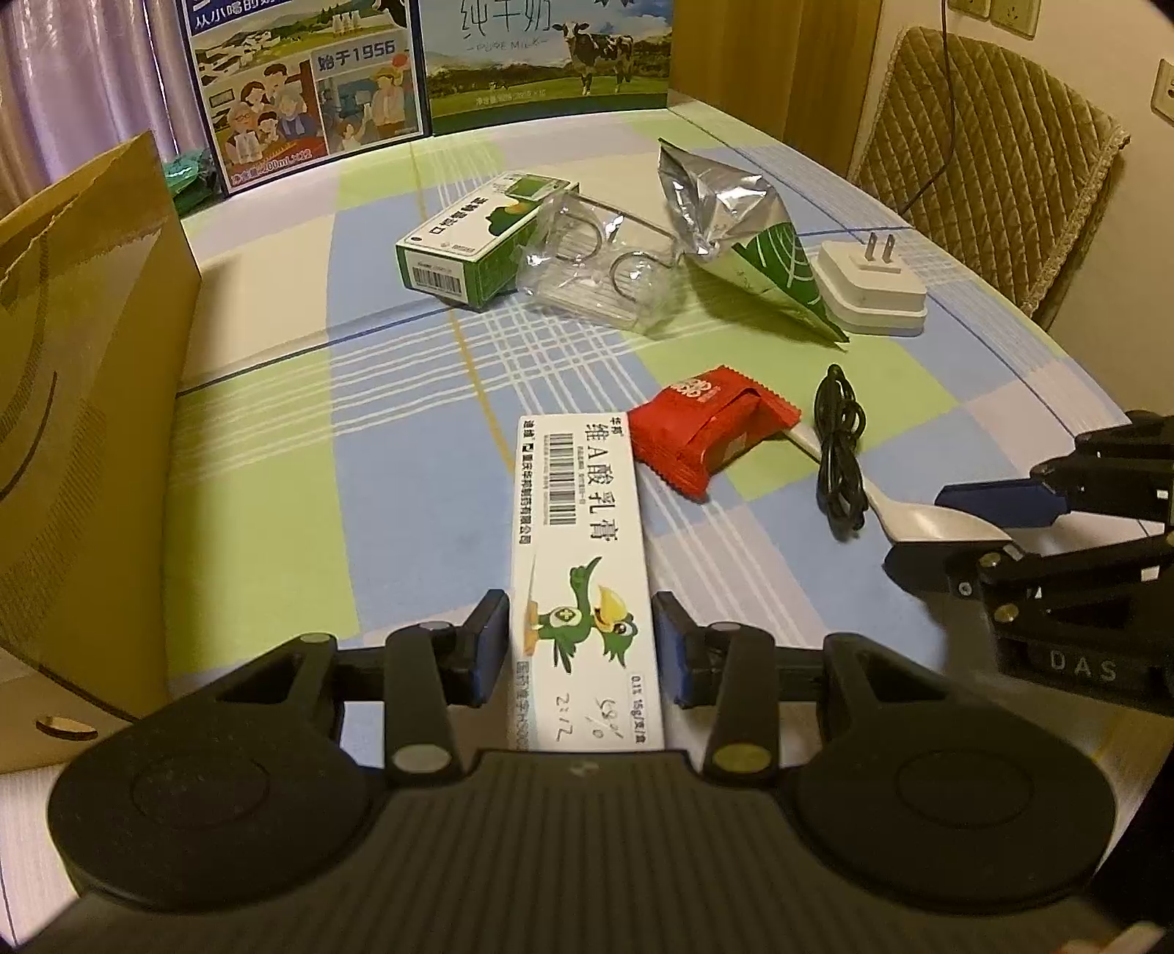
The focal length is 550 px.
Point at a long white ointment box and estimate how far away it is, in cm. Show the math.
Position in the image: (579, 529)
Edge pixels: (510, 585), (648, 580)
Size in the image = √((648 − 510)² + (585 − 580)²) = 138 px
Real size ≈ 3.8 cm
Depth = focal length × real size ÷ size in the image = 550 × 3.8 ÷ 138 = 15.1 cm
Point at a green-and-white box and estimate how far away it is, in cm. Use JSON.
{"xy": [469, 243], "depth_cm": 26.8}
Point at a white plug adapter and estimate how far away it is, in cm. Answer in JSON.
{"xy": [872, 290], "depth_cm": 25.6}
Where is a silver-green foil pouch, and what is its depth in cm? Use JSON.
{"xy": [742, 235], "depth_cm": 25.3}
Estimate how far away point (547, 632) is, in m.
0.14
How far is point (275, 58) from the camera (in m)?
0.34
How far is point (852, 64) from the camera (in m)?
0.71
